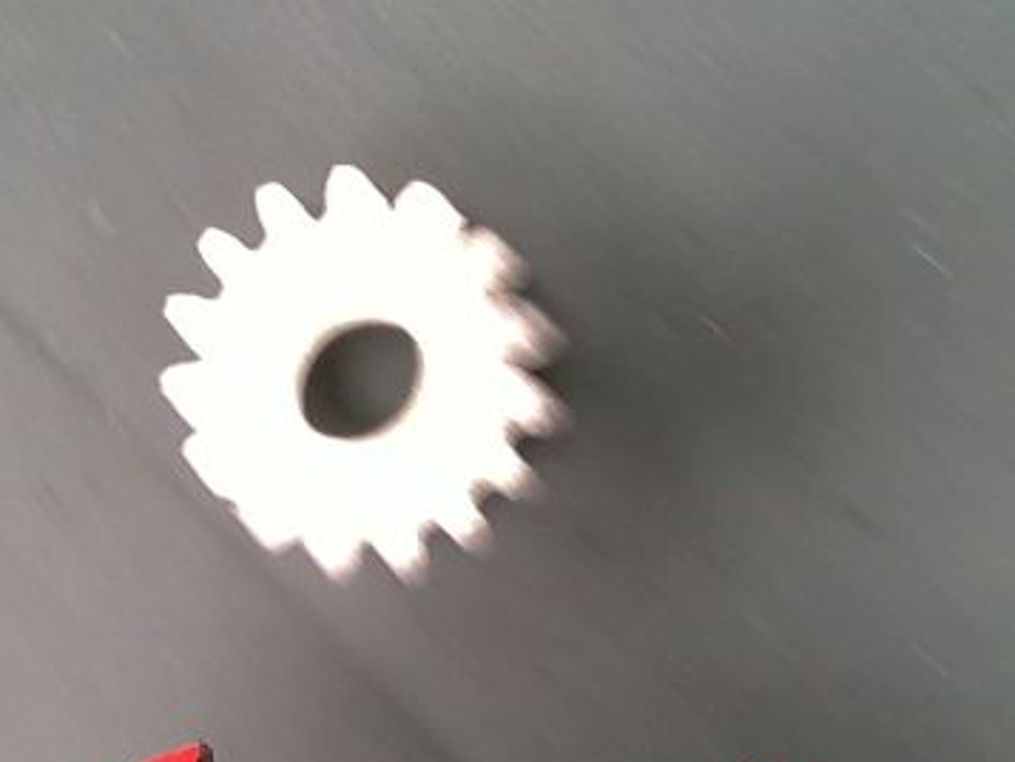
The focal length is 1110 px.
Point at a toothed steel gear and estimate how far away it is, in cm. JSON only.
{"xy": [402, 265], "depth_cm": 12.2}
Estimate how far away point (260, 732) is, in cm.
14.8
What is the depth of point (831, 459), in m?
0.133
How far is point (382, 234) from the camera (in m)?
0.121
